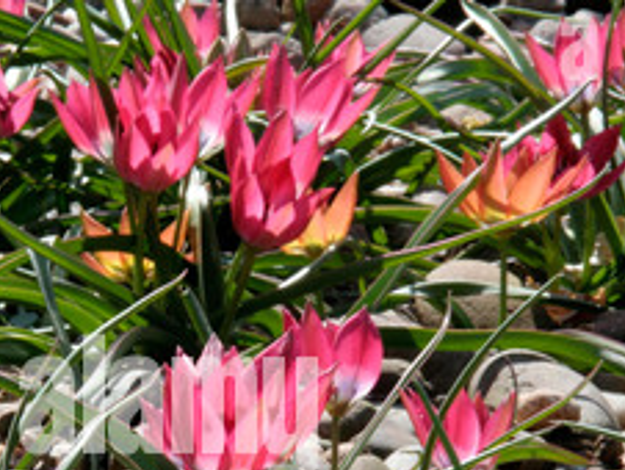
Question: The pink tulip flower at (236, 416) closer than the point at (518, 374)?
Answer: yes

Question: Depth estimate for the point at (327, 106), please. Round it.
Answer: 46 inches

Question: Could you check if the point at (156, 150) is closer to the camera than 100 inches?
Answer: yes

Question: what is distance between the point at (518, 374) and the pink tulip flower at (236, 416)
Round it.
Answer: 20 inches

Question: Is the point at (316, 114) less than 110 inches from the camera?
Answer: yes

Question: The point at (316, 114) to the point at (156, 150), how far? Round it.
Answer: 5 inches

